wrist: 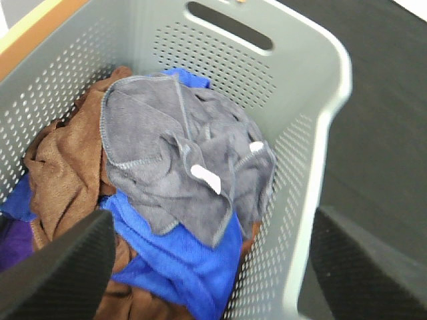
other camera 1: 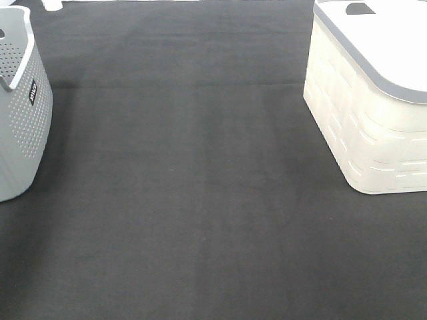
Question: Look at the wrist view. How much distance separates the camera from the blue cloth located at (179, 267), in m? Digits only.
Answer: 0.308

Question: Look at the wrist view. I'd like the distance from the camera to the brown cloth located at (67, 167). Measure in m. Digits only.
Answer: 0.317

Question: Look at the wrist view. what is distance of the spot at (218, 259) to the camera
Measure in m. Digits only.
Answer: 0.319

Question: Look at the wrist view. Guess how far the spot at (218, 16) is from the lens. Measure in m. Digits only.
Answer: 0.612

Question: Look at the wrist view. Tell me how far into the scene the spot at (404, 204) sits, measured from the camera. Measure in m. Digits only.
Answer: 0.517

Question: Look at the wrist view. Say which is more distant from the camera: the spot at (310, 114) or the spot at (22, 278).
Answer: spot at (310, 114)

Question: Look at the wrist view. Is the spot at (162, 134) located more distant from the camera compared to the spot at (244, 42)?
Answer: No.

